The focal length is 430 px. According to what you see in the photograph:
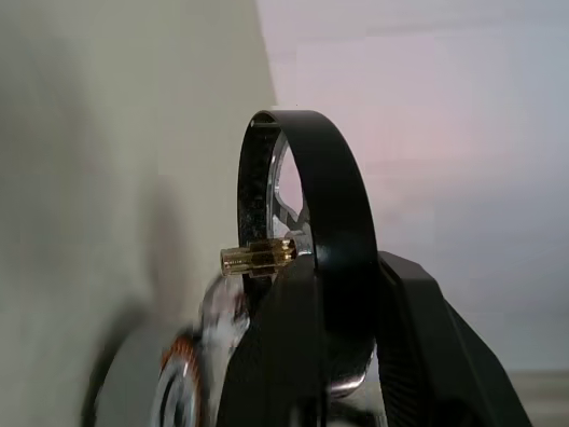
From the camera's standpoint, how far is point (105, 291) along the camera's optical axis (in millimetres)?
210

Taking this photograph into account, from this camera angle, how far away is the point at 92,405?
0.19 meters

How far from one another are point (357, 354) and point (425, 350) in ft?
0.10

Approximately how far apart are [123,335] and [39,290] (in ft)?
0.24

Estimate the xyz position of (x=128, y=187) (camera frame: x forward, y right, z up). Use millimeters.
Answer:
(245, -89, 15)

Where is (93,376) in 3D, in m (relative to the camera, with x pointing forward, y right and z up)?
(0.192, -0.087, -0.075)

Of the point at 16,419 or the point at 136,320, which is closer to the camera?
the point at 16,419

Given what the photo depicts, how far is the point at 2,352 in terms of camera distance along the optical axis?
0.14 metres

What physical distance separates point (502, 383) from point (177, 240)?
0.915 ft

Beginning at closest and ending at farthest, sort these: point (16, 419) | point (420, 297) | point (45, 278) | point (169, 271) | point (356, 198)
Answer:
point (420, 297), point (356, 198), point (16, 419), point (45, 278), point (169, 271)

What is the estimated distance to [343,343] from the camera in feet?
0.29

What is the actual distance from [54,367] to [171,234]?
5.78 inches

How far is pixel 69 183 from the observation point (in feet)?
0.61

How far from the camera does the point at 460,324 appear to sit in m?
0.07

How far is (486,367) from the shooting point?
0.06 m

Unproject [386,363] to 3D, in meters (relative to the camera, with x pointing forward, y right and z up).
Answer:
(0.079, 0.019, -0.029)

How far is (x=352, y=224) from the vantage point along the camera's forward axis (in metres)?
0.09

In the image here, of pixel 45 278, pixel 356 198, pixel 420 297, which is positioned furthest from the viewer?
pixel 45 278

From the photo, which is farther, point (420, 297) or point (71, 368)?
point (71, 368)

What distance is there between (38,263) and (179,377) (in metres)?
0.09

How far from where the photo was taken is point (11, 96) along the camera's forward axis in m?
0.16

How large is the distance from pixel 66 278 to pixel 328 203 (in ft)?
0.45
